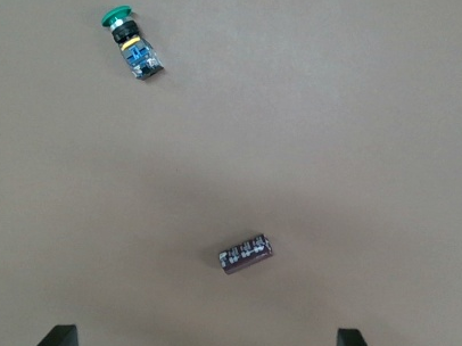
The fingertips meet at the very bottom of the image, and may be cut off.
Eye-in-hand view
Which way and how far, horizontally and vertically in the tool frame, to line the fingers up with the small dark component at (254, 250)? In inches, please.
1 in to the right, then 3 in down.

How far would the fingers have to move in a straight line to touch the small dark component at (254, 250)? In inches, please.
15 in.

